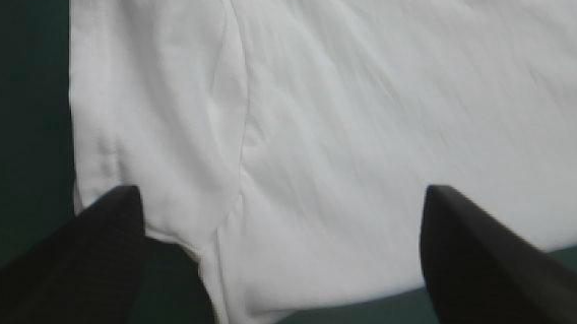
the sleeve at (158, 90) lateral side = left
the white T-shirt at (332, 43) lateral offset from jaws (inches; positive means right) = +1.2
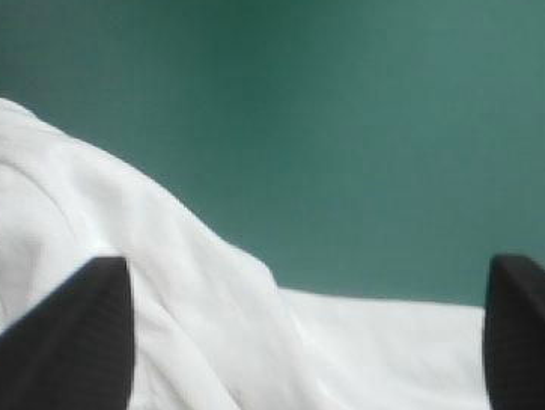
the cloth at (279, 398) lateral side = left
